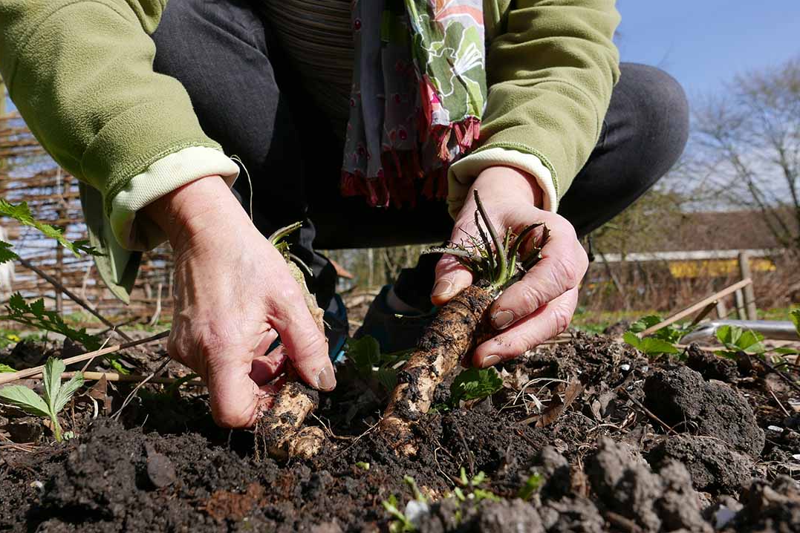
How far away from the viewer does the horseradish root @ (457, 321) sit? 46.5 centimeters
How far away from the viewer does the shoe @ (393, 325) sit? 82.9 centimeters
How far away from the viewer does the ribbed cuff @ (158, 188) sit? 45.5 centimeters
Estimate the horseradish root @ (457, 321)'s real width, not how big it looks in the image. 3.3 centimeters
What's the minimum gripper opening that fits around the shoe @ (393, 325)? 8.2 centimeters
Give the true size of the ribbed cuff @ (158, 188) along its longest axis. 8.9 centimeters
